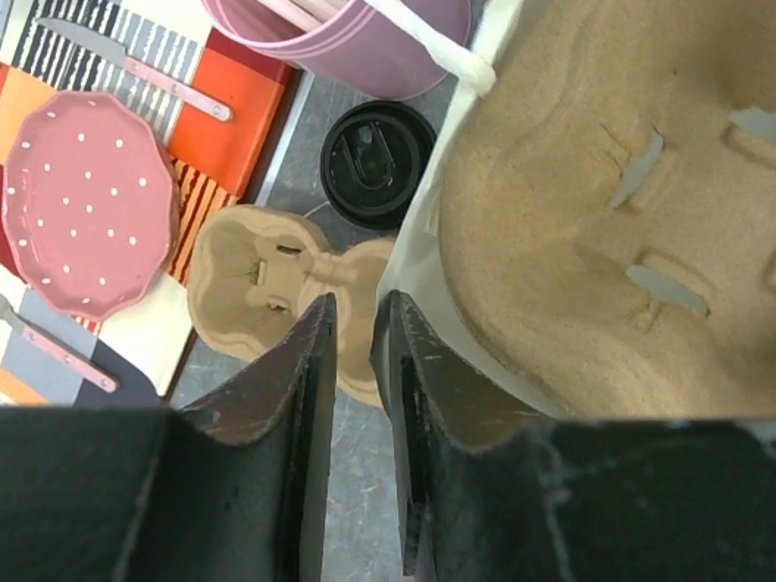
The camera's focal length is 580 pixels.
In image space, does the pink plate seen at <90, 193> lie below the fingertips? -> Nope.
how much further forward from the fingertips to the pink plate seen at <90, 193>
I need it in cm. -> 26.4 cm from the fingertips.
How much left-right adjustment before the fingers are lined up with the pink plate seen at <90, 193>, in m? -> 0.241 m left or so.
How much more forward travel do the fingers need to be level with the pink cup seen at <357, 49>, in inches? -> Looks like 6.7 in.
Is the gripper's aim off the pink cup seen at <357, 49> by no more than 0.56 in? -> nope
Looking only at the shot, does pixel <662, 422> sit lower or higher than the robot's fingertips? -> Pixel <662, 422> is lower in the shot.
